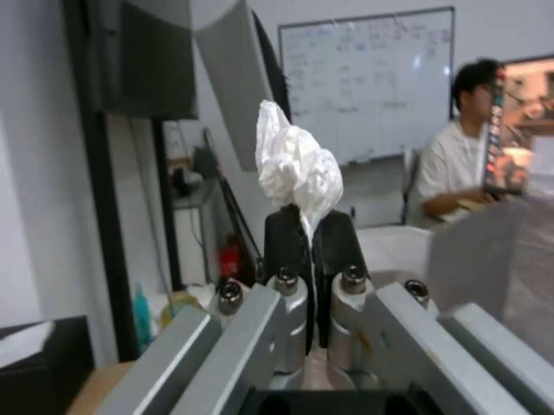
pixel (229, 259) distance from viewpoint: 2.66 meters.
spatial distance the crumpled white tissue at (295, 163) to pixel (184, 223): 1.67 meters.
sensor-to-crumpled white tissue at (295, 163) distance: 0.12 meters.
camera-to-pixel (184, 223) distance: 1.68 meters.
